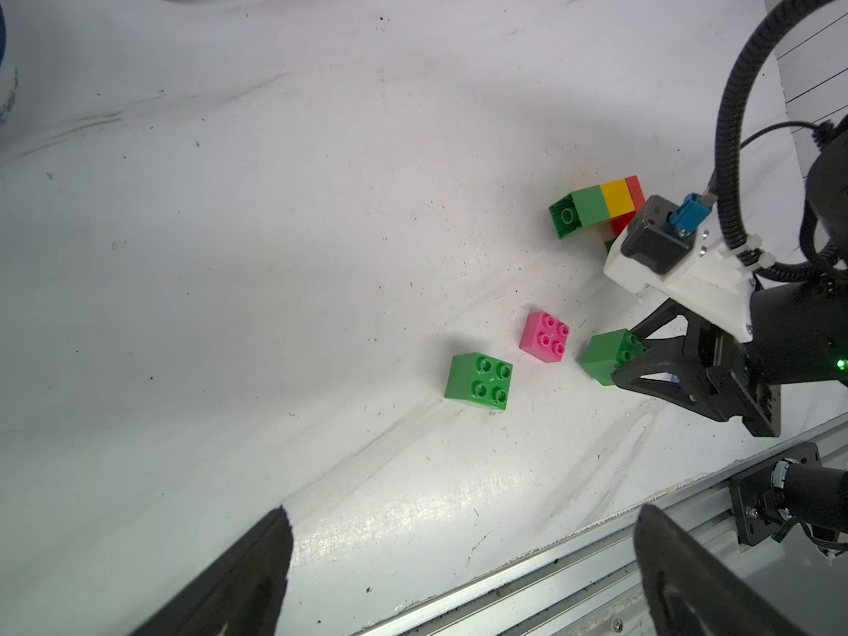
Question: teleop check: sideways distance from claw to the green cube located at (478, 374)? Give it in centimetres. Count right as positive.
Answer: 2.1

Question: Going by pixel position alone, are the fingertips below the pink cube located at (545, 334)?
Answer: yes

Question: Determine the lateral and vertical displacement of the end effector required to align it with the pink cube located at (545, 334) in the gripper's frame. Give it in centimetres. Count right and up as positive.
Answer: (7.9, -5.3)

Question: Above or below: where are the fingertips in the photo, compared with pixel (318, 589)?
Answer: above

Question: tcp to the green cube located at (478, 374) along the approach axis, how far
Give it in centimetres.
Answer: 13.9

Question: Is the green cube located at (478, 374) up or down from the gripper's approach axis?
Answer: down

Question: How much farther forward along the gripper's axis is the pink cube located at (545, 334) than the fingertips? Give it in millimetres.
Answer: 192

